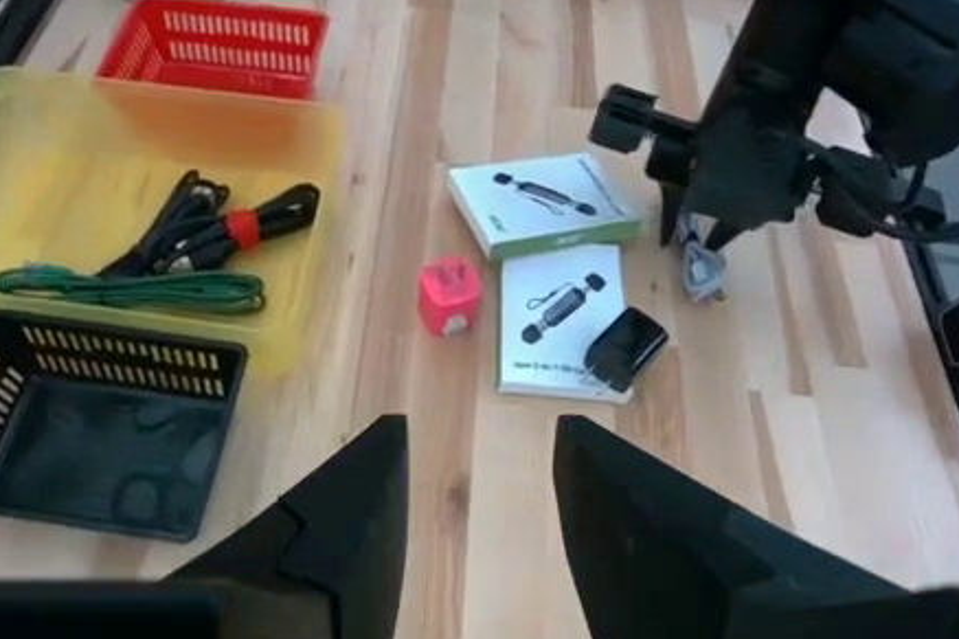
tool tip to the pink-red plug cube at (448, 299) along axis (centimetres) = 32.5
